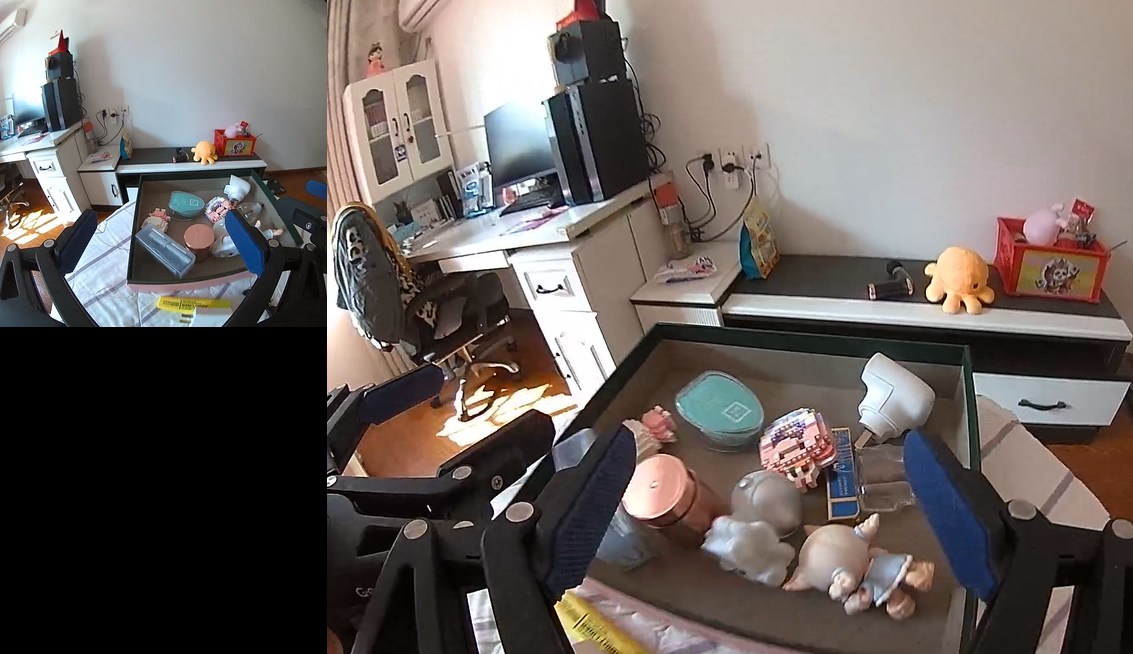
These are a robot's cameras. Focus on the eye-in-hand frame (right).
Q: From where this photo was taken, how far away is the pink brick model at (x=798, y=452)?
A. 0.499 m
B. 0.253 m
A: B. 0.253 m
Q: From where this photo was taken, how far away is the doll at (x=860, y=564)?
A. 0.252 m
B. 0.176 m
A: B. 0.176 m
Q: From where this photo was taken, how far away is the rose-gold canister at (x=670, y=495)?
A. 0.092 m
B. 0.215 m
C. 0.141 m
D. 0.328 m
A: B. 0.215 m
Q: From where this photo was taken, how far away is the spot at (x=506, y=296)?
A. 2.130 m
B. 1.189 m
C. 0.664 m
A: A. 2.130 m
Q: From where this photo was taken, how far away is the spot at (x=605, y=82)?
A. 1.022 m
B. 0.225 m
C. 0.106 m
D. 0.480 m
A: A. 1.022 m
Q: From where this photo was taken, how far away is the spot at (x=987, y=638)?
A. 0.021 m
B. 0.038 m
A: B. 0.038 m
